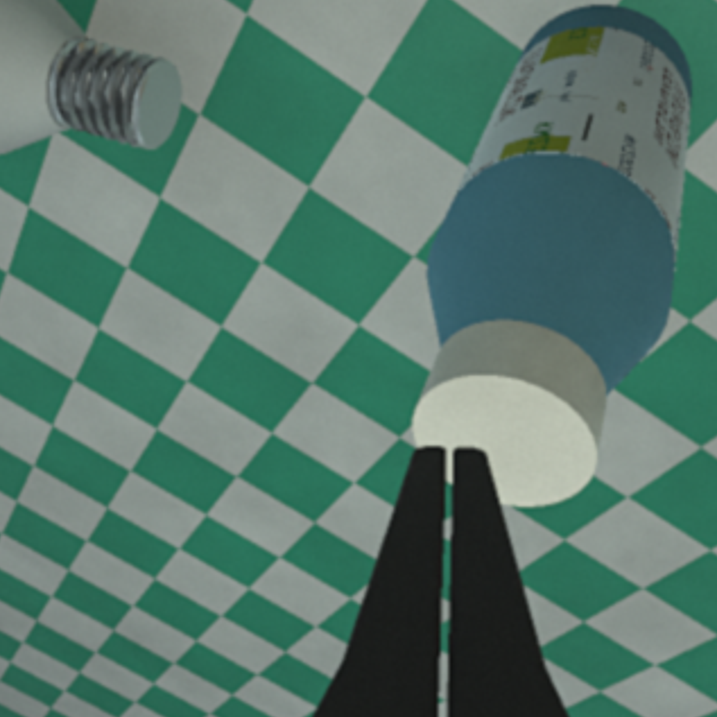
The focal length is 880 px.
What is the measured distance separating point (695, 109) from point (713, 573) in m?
0.202

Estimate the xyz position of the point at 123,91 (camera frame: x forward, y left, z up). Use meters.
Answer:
(0.235, 0.061, 0.070)

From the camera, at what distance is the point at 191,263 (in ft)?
1.069

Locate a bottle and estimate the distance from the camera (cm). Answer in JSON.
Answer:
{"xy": [559, 252], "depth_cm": 14.6}

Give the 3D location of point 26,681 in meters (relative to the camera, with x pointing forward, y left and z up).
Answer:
(0.656, 0.224, -0.219)

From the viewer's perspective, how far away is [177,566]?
48.0 cm

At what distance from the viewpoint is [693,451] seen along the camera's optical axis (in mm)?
306

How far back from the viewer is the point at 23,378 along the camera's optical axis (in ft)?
1.344

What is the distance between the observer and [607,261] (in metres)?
0.147

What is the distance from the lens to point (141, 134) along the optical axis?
24.0 centimetres

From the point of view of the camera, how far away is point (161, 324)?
354 mm

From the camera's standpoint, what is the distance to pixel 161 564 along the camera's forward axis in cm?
48.4
